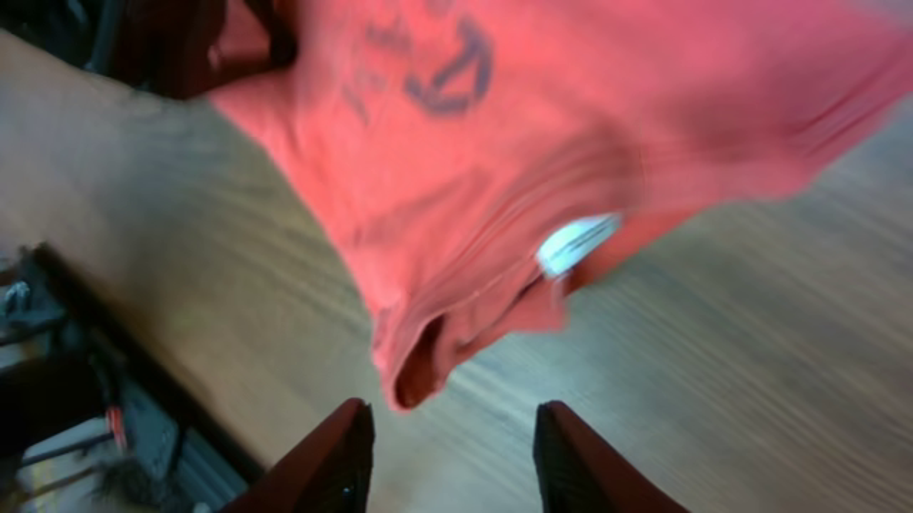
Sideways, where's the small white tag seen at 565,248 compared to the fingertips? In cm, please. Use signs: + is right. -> 4.4
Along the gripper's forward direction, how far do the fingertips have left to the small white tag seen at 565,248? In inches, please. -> 3.7
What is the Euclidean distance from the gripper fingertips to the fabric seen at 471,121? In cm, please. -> 14.7
